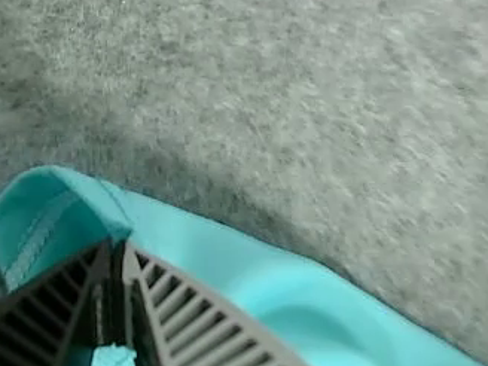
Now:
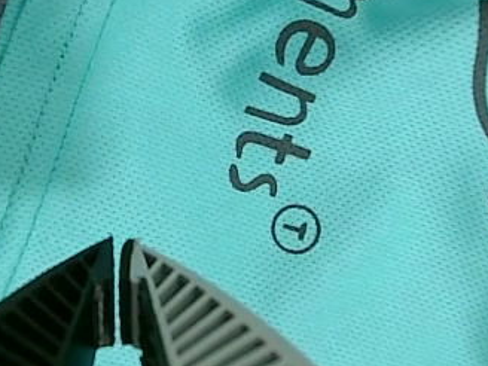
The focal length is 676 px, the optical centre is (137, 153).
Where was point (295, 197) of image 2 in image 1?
out of view
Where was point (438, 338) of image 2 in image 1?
out of view
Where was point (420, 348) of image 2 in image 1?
out of view
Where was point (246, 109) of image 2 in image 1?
out of view
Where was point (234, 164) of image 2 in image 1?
out of view
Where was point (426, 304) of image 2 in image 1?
out of view
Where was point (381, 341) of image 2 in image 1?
out of view
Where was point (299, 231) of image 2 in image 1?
out of view
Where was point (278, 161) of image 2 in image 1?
out of view
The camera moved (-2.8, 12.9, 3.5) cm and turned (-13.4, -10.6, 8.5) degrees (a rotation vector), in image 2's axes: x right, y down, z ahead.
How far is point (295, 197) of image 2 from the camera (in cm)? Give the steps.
Same point in image 1: out of view, so can't triangulate
Estimated depth ≈ 15.3 cm
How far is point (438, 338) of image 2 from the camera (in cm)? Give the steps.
Same point in image 1: out of view, so can't triangulate
Estimated depth ≈ 16.1 cm
